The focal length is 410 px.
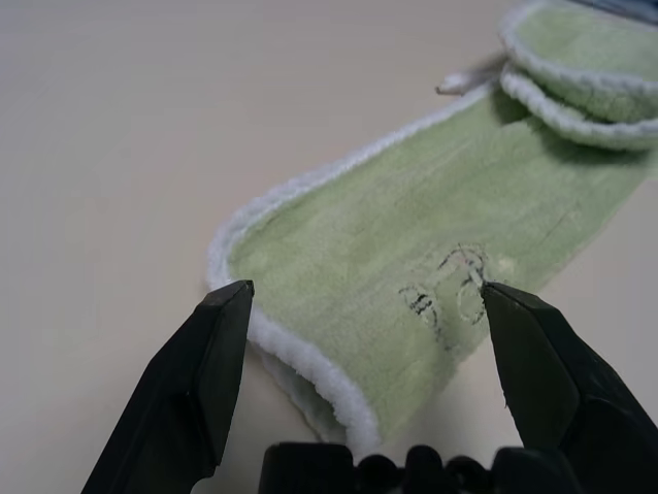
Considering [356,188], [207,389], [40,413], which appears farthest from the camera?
[356,188]

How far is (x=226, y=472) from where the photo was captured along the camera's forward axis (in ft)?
0.436

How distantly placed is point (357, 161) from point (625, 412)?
17.0cm

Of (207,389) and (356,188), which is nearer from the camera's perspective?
(207,389)

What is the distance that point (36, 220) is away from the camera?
7.63 inches

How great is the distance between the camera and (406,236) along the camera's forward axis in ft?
0.610

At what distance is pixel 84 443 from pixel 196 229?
98 millimetres

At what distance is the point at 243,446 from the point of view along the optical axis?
13.8cm

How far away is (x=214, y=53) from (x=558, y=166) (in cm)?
25.3

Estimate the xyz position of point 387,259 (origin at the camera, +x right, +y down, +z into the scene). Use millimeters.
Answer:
(25, 6, 177)

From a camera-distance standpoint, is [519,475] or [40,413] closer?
[519,475]

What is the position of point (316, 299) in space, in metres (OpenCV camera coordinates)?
(-0.005, 0.021, 0.162)

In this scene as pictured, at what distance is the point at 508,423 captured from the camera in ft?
0.482

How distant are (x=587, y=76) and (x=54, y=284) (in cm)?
28.5

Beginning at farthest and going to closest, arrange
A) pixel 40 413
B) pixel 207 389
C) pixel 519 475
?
pixel 40 413 > pixel 207 389 > pixel 519 475

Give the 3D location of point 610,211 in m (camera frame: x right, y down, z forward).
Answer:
(0.147, -0.018, 0.210)

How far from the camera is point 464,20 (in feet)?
1.240

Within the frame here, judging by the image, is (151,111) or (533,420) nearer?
(533,420)

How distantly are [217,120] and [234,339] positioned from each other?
0.186 metres

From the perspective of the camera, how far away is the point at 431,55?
327mm

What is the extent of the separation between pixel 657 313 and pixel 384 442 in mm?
141

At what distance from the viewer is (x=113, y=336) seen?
0.519ft

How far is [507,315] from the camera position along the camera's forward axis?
0.105 metres
